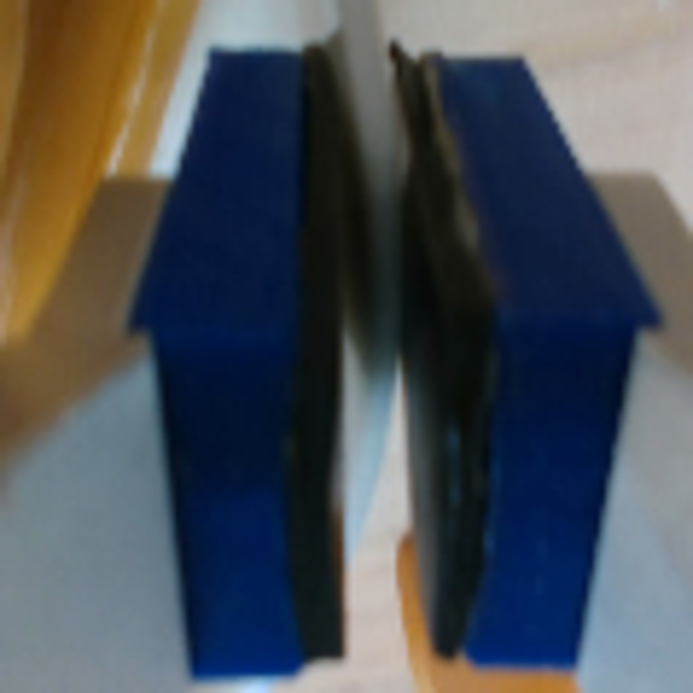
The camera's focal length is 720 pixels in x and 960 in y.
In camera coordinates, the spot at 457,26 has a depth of 0.14 metres.
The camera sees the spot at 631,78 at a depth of 0.14 metres.
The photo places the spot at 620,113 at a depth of 0.14 metres.
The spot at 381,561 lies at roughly 0.16 metres from the camera.
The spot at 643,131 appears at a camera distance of 0.14 metres.
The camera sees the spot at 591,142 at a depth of 0.14 metres.
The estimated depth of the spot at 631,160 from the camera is 0.14 metres.
